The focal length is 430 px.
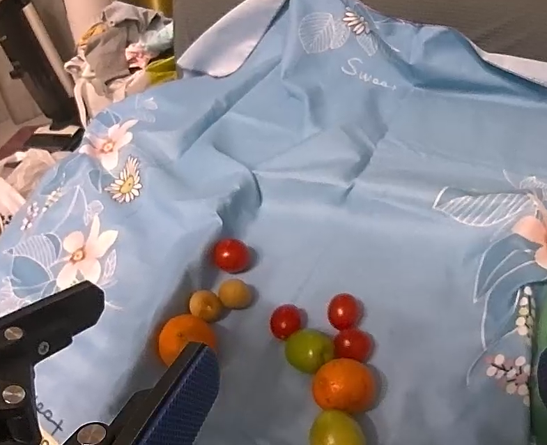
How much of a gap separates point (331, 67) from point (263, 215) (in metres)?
0.298

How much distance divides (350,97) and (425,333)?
36.2 cm

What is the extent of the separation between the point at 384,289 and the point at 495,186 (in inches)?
6.97

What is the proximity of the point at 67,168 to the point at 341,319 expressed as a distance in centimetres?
42.1

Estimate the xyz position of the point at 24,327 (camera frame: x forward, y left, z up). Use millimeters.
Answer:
(123, 85, -33)

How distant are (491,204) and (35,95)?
146.2 centimetres

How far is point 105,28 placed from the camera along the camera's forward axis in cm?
74.3

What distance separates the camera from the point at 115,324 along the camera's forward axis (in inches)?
14.47

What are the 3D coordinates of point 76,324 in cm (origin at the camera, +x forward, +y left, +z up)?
(14.5, 7.5, -3.6)

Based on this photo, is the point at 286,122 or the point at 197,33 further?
the point at 197,33

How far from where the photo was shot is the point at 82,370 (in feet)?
1.100

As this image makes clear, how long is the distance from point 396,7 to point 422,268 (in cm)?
40.2

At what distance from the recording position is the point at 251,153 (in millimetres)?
510

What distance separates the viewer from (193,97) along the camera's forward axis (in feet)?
2.071

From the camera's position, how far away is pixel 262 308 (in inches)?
14.10

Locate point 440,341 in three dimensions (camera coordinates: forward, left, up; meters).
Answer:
(0.302, -0.124, -0.092)

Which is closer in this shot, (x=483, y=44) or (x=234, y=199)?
(x=234, y=199)

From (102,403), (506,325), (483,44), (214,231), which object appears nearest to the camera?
(506,325)

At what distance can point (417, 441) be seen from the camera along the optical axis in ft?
0.813

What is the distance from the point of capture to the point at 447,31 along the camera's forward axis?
0.509 m

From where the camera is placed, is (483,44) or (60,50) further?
(60,50)

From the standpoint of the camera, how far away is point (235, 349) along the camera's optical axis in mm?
334

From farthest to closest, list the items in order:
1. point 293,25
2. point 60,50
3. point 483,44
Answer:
point 60,50 → point 293,25 → point 483,44
